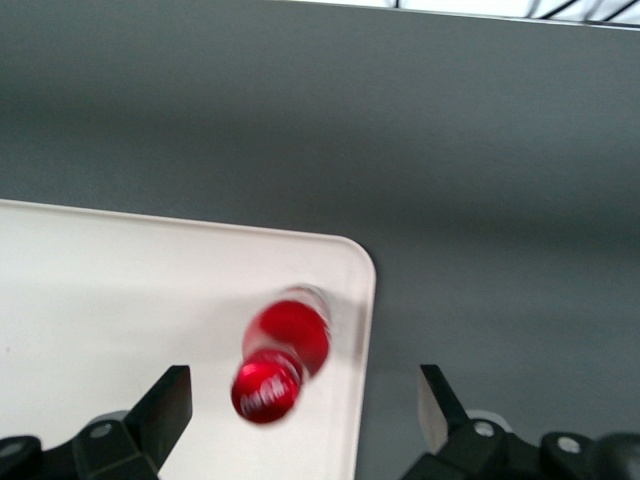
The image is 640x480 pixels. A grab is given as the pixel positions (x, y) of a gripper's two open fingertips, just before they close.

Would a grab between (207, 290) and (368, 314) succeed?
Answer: No

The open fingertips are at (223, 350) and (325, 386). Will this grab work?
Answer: Yes

